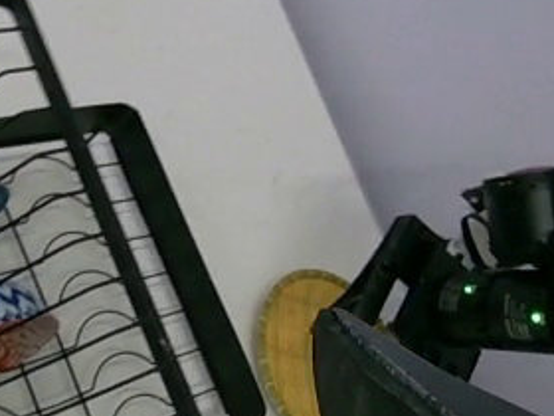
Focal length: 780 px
**Can you see a rack?**
Yes.

**Which has more distance from the camera: the plate or pixel (22, 149)? It may not be in the frame, in which case answer 'not visible'.**
The plate.

**Depth to pixel (420, 250), please.**
62.0 centimeters.

